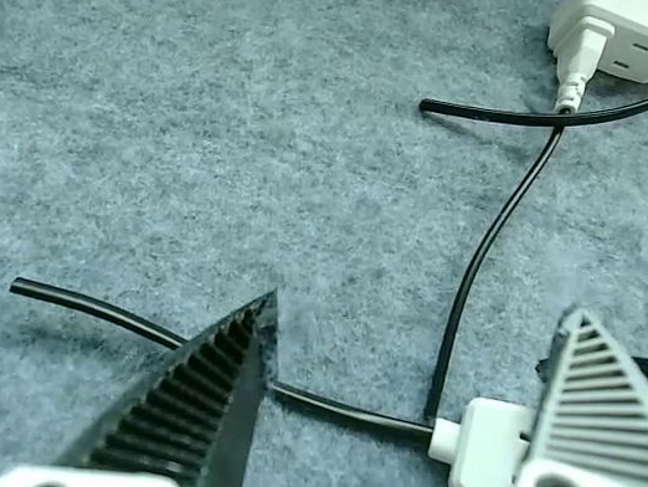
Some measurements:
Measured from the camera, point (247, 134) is 214 mm away.
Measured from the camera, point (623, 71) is 245 mm away.
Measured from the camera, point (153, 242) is 189 mm away.
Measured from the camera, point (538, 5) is 275 mm away.
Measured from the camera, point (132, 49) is 224 mm away.
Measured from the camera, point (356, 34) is 247 mm away.
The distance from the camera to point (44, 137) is 200 mm.
